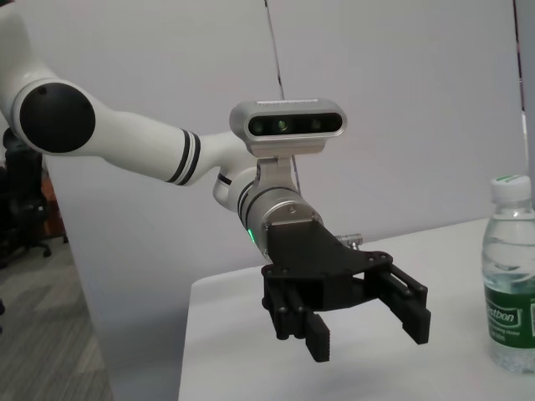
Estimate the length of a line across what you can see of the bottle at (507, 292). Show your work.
Actual span ~ 18.4 cm
Edges: (507, 176), (507, 370)
Span in pixels = 370 - 176 = 194 px
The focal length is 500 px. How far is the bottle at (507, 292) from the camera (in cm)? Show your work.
Depth = focal length * actual span / span in pixels = 500 * 18.4 / 194 = 47.4 cm
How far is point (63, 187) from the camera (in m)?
0.823
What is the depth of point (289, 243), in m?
0.401
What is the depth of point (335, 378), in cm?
51.2
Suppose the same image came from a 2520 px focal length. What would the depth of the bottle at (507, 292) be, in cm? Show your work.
Depth = focal length * actual span / span in pixels = 2520 * 18.4 / 194 = 239.0 cm
